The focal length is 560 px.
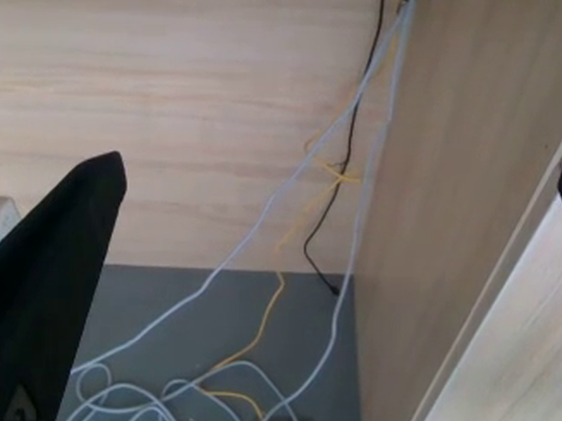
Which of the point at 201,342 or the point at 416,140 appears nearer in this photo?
the point at 416,140

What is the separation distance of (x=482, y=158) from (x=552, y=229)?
0.144m

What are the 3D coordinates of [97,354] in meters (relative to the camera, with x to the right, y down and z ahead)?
(-0.380, 0.302, 1.236)

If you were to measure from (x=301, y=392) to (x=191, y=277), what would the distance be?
0.364 metres

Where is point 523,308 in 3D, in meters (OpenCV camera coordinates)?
(0.209, 0.084, 0.488)

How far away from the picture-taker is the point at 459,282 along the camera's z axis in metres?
0.583

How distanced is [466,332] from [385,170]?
0.482 metres

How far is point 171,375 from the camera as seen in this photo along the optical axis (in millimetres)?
1207

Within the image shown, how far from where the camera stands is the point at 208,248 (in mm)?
1310

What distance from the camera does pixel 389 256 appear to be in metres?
0.945

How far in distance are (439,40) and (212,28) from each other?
1.207 ft

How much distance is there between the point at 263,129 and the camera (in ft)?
3.427

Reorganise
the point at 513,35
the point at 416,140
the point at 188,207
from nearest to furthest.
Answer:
the point at 513,35
the point at 416,140
the point at 188,207

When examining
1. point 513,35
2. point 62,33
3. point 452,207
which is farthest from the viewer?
point 62,33

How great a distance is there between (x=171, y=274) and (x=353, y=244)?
1.401 feet

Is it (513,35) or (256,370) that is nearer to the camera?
(513,35)

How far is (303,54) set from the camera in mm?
920

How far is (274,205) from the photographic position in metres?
1.190

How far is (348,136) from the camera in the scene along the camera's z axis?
3.398 feet

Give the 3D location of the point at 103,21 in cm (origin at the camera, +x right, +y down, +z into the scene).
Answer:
(-27.2, -29.4, 90.2)

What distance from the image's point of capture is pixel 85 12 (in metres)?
0.894

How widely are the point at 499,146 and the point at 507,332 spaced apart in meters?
0.171

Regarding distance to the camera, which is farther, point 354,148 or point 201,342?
point 201,342
